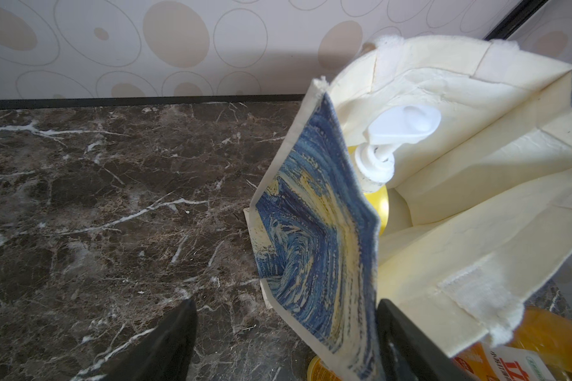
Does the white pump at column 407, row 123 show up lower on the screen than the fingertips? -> no
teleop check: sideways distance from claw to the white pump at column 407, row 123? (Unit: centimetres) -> 7.1 centimetres right
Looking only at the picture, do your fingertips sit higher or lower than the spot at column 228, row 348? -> higher
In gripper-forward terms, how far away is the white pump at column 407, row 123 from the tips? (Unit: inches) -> 2.5 inches
